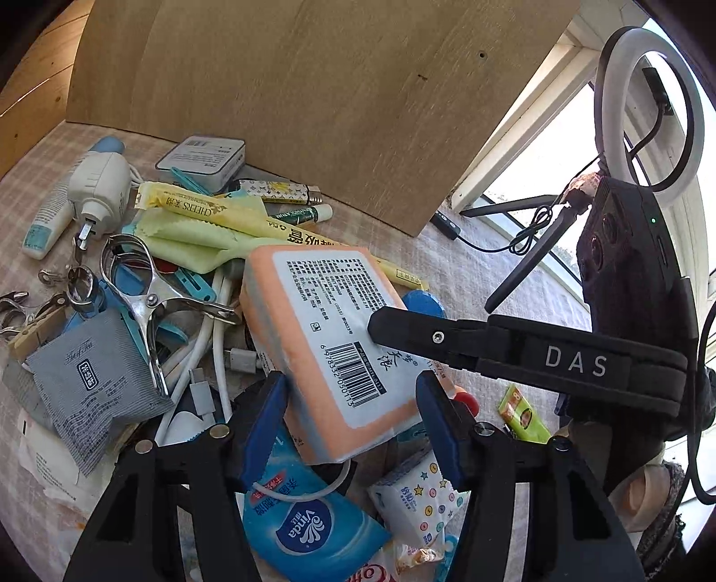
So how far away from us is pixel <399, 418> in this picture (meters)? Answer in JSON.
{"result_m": 0.110}
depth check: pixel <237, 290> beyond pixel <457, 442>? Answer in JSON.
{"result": true}
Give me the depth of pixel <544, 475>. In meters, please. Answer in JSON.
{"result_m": 0.054}
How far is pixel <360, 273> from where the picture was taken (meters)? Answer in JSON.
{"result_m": 0.155}
